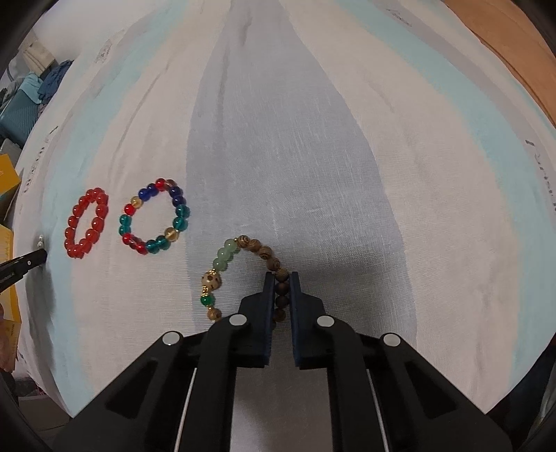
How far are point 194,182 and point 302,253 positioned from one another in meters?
0.097

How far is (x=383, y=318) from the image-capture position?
118 mm

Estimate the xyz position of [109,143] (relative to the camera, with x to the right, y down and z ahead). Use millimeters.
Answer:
(-215, -102, 185)

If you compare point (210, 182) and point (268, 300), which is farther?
point (210, 182)

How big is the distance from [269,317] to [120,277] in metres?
0.136

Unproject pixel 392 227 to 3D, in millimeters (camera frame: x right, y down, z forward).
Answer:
(75, 1, 135)

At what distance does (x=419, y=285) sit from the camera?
12.2cm

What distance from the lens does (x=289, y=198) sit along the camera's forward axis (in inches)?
5.68

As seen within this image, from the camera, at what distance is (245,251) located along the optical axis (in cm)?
13.4

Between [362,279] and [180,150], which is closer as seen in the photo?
[362,279]

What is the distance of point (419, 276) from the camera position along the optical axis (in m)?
0.123

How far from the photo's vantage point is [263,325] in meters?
0.075

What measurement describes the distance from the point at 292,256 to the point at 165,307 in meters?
0.095

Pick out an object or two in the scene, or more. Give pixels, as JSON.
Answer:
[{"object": "red bead bracelet", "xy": [87, 222]}, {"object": "multicoloured bead bracelet", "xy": [154, 216]}]

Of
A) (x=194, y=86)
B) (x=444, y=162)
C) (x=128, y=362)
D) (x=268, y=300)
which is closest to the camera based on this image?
(x=268, y=300)

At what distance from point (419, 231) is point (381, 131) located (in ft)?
0.299

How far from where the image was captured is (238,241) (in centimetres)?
13.2

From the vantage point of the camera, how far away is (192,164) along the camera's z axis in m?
0.158
